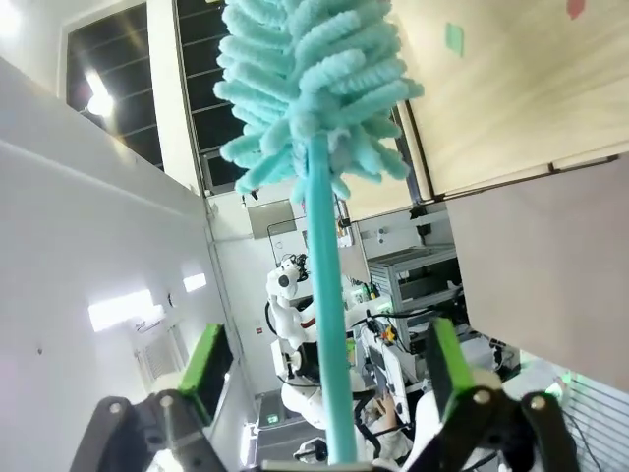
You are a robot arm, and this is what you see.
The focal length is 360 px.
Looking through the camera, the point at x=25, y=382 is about 118 cm away.
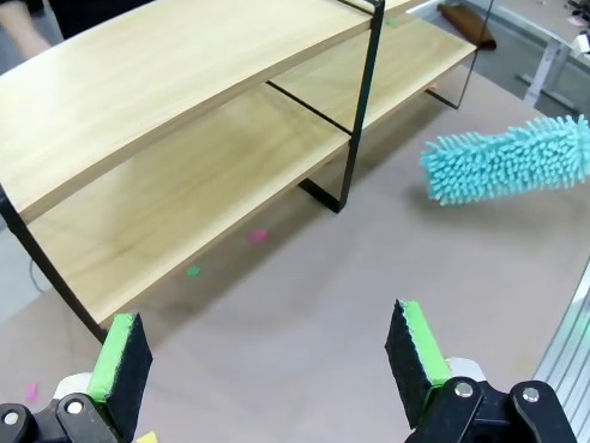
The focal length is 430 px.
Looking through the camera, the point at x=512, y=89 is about 238 cm away.
